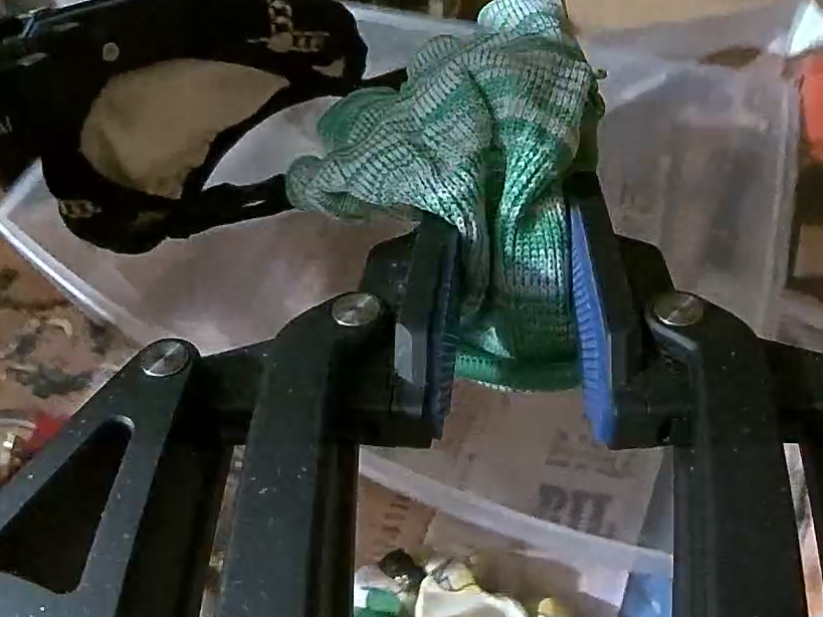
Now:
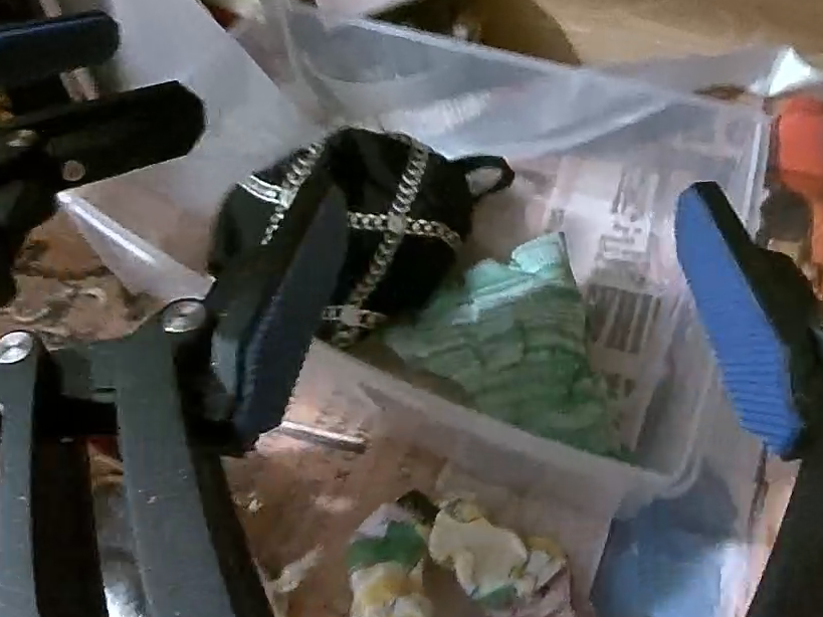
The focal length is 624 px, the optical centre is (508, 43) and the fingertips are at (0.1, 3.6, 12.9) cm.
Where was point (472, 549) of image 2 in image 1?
out of view
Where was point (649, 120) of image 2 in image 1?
[652, 93]
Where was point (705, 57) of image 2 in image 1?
[715, 17]
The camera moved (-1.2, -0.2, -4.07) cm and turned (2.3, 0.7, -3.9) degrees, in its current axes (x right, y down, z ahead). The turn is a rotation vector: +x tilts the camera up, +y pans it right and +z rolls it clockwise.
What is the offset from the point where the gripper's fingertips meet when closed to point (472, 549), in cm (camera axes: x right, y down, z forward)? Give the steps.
Same point in image 1: out of view, so can't triangulate
Depth ≈ 14.6 cm
Right of the camera ≈ -1.1 cm
Down from the camera ≈ 15.7 cm
Offset = (right, down, depth) - fingertips = (-1.1, 15.7, 14.6) - (0.1, 3.6, 12.9) = (-1.2, 12.1, 1.7) cm
Is that point where the fingertips would close? no
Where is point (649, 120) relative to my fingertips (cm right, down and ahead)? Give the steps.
Same point in image 1: (652, 93)
Lens distortion: small
Corrected for the turn = (652, 93) rotated by (-2.3, -0.7, 3.9) degrees = (640, 128)
Disparity in x = 640 - 649 = -9 px, too small to triangulate
Depth ≈ 26.8 cm
Right of the camera ≈ 6.2 cm
Down from the camera ≈ 3.4 cm
Offset = (right, down, depth) - fingertips = (6.2, 3.4, 26.8) - (0.1, 3.6, 12.9) = (6.1, -0.2, 13.9) cm
Is that point where the fingertips would close? no
